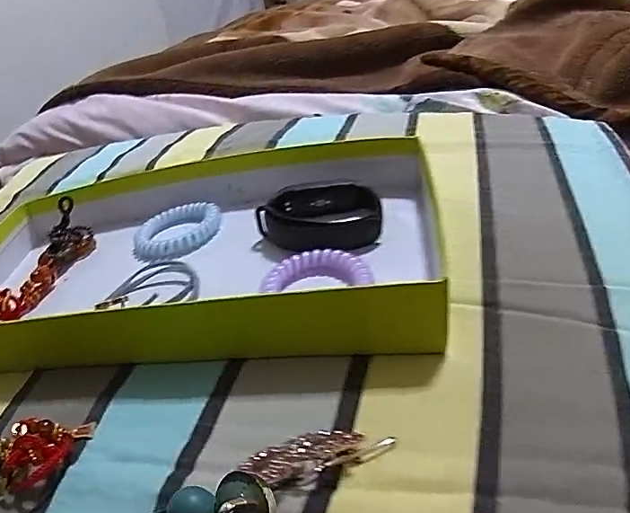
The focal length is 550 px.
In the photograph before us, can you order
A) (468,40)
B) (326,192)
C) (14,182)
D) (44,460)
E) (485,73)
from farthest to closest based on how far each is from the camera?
1. (468,40)
2. (485,73)
3. (14,182)
4. (326,192)
5. (44,460)

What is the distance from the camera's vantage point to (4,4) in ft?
4.349

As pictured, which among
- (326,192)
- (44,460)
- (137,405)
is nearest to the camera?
(44,460)

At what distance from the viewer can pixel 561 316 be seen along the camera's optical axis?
0.715 feet

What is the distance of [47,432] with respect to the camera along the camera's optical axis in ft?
0.642

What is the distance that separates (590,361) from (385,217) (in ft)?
0.470

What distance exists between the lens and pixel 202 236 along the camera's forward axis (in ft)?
1.014

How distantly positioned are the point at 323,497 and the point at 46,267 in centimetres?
22.3

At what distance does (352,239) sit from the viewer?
276 mm

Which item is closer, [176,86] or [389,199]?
[389,199]

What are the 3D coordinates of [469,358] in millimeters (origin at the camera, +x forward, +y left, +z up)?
(207, -60, -37)

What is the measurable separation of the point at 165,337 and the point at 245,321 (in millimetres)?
37

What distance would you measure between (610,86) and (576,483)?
0.537 meters

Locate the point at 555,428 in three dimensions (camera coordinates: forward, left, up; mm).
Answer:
(171, -84, -54)

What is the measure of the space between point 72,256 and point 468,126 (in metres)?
0.304

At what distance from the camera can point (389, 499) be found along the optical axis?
0.520ft

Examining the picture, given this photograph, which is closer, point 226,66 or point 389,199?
point 389,199

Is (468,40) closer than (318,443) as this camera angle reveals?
No

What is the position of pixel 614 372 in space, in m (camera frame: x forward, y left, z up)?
(0.187, -0.115, -0.036)

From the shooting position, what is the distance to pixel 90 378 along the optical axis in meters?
0.231

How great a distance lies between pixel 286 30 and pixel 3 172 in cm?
60.5

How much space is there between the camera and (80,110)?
76.8 cm

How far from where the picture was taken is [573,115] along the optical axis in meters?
0.521
